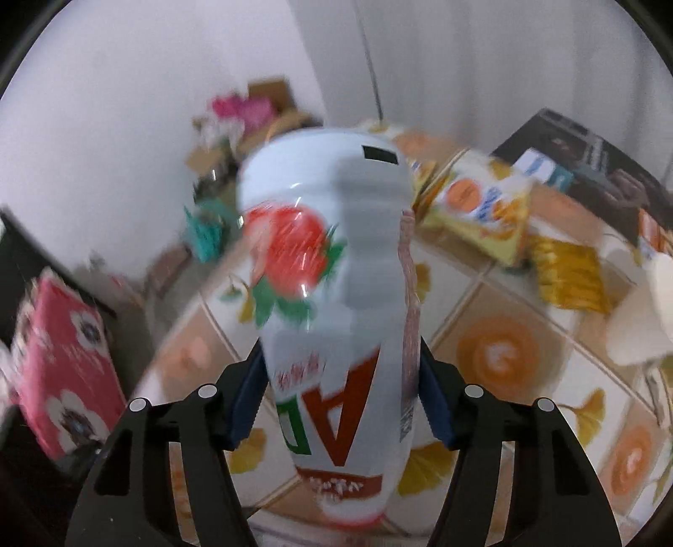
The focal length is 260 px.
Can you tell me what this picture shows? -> A black gripper is around a white bottle with red fruit and green leaves on it, above a patterned surface with snack wrappers, with a cluttered corner of a room behind.
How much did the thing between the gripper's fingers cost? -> Can't tell from the photo.
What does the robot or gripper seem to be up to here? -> Grasping a bottle, perhaps to move it.
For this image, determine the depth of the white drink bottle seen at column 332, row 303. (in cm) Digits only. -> 7.7
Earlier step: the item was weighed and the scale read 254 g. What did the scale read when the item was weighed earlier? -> The scale read 254 g.
